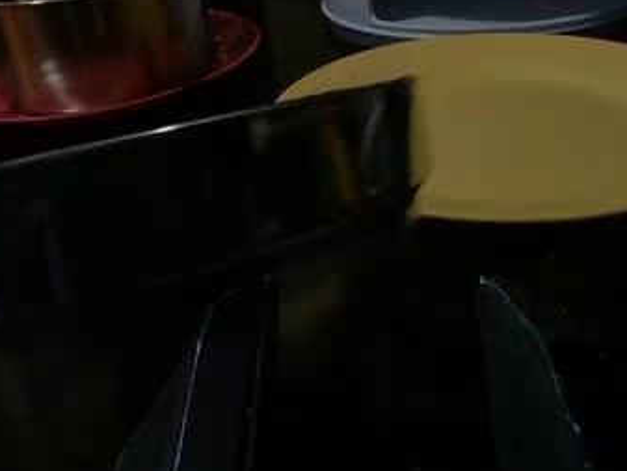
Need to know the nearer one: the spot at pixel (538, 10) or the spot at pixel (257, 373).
the spot at pixel (257, 373)
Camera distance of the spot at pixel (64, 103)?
42.2 cm
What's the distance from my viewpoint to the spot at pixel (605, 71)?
39.5 cm
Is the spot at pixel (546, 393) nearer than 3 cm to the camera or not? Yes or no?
no
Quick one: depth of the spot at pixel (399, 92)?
14.1 cm
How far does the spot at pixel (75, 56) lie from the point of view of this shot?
41.1 cm
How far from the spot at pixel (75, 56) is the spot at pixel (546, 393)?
38.2 cm
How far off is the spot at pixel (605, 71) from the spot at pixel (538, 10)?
8.9 cm
